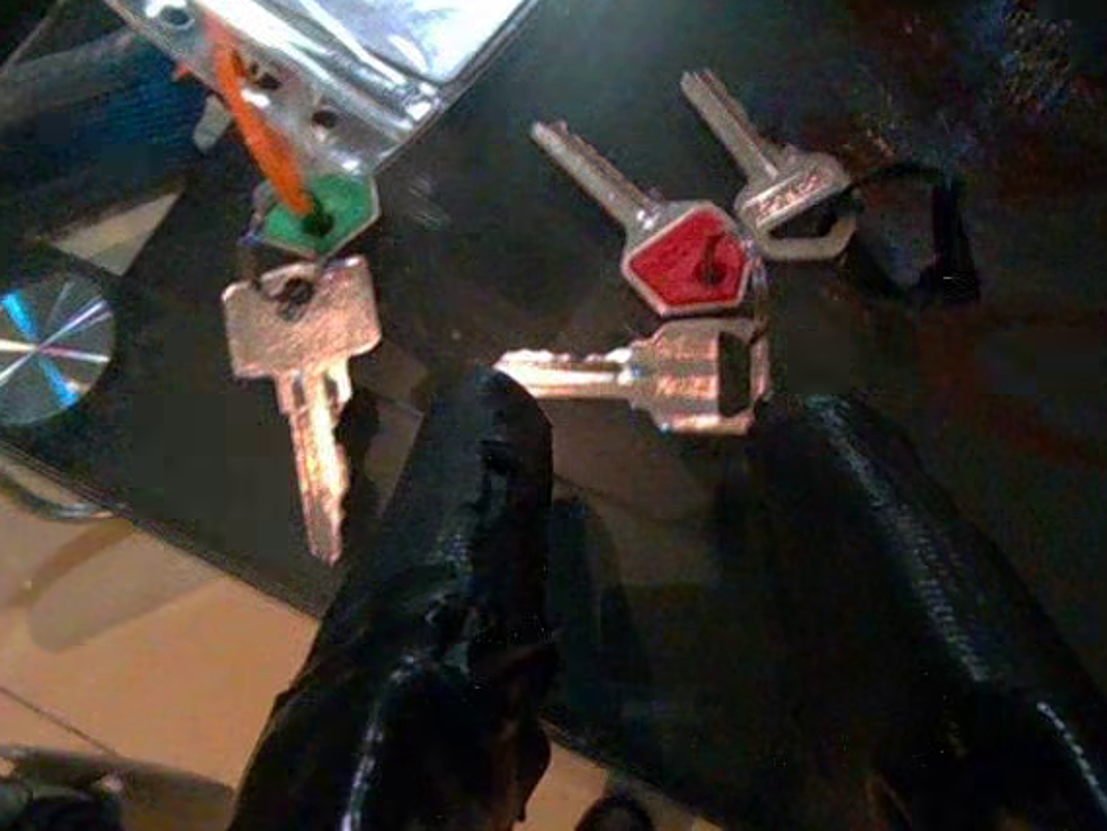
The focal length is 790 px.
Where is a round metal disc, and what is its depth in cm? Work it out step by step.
Position in the image: (47, 334)
Edges: (45, 277), (45, 418)
Size in pixels = 418 - 277 = 141 px
True size ~ 2.6 cm
Depth = focal length * true size / size in pixels = 790 * 2.6 / 141 = 14.6 cm
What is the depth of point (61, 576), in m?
0.743
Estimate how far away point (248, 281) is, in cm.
13.2
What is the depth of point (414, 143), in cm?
14.6
